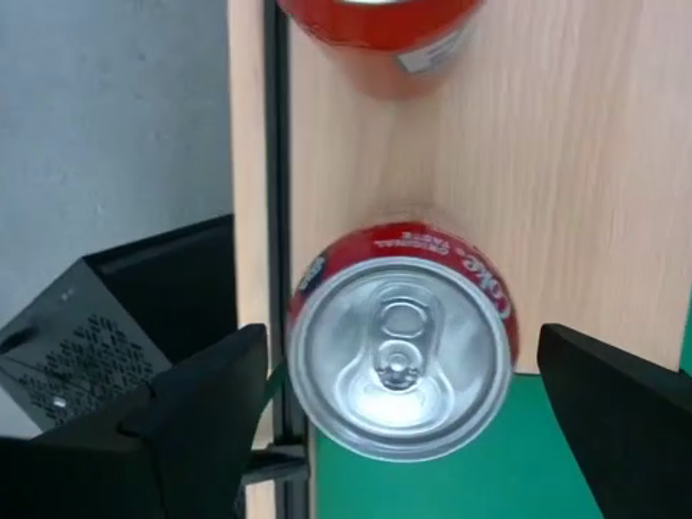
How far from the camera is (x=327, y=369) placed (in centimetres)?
11.4

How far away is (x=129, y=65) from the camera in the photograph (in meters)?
1.09

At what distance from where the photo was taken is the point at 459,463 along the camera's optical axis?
28.6cm

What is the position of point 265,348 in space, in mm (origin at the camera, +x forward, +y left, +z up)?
(108, 18, -20)

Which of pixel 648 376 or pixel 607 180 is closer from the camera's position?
pixel 648 376

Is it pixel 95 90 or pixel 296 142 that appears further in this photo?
pixel 95 90

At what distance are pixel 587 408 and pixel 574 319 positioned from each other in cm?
14.6

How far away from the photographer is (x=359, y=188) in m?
0.23

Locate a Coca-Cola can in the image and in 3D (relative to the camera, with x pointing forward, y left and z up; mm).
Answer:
(401,359), at (110, -13, -24)

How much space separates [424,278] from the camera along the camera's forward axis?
105 mm

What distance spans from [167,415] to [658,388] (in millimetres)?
73

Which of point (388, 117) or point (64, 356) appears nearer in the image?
point (388, 117)

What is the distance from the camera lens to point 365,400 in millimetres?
114

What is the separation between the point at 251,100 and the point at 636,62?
0.18 metres

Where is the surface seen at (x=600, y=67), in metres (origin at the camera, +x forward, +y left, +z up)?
(0.197, -0.110, 0.083)

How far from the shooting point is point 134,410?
0.219 feet

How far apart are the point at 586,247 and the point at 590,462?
0.15 meters

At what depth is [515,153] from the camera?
8.27 inches
